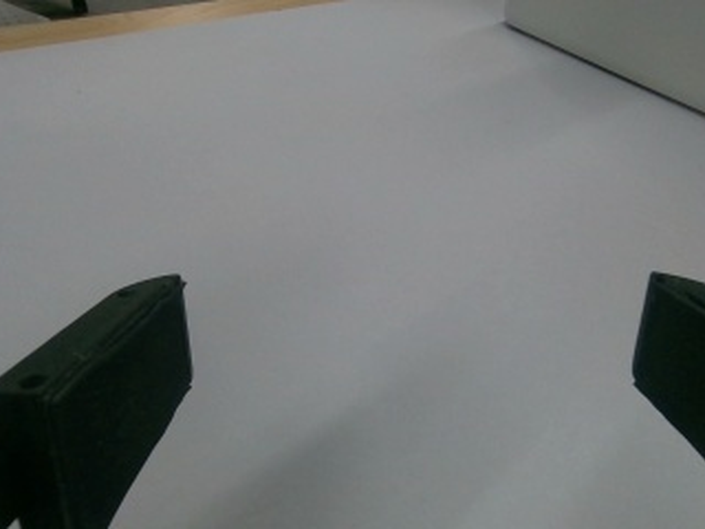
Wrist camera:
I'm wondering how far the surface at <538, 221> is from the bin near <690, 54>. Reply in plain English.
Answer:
approx 21.2 cm
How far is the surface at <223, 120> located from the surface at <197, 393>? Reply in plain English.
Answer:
Close to 17.1 cm.
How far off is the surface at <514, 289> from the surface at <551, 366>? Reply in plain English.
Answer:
That's roughly 3.8 cm.
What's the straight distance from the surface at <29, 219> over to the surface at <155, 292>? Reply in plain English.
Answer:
Around 15.8 cm.
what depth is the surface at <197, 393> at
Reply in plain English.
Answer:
The surface at <197, 393> sits about 15.3 cm away.
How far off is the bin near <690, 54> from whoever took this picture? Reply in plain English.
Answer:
The bin near <690, 54> sits about 32.6 cm away.
